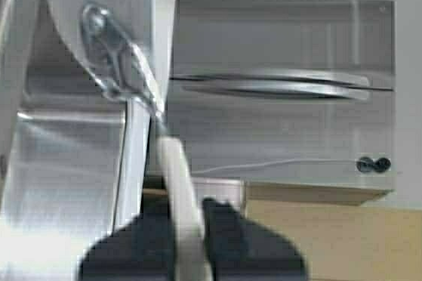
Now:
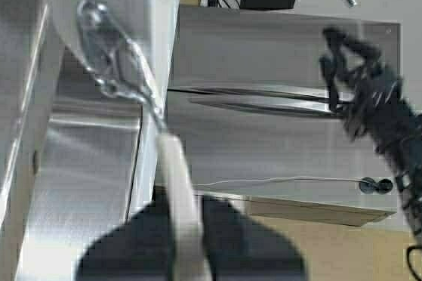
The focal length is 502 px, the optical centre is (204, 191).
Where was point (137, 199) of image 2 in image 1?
[125, 192]
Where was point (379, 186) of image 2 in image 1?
[377, 166]
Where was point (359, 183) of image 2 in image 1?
[357, 163]
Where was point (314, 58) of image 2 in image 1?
[310, 39]
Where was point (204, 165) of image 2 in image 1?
[201, 152]
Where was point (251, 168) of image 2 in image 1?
[247, 153]
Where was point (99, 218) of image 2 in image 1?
[88, 211]
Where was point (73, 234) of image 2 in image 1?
[61, 228]
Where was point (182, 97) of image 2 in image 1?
[175, 84]
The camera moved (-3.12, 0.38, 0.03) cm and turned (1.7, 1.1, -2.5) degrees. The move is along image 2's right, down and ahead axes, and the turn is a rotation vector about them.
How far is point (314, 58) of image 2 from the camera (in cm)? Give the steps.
Same point in image 1: (310, 39)
Lens distortion: small
Without the rotation = (310, 39) rotated by (-1.7, -1.1, 2.5) degrees = (305, 60)
Shift in x = 305 − 314 = -9 px, too small to triangulate
Depth ≈ 135.7 cm
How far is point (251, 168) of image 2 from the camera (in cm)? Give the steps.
Same point in image 1: (247, 153)
Lens distortion: small
Without the rotation = (247, 153) rotated by (-1.7, -1.1, 2.5) degrees = (239, 170)
Shift in x = 239 − 251 = -12 px
Pixels from centre = 239 − 204 = 35 px
Depth = (focal length × move right − pixels from centre × move ahead) ÷ shift = (502 × (-3.12) − 35 × 0.03) ÷ (-12) = (-1566.24 − 1.05) ÷ (-12) = -1567.29 ÷ (-12) = 130.6 cm
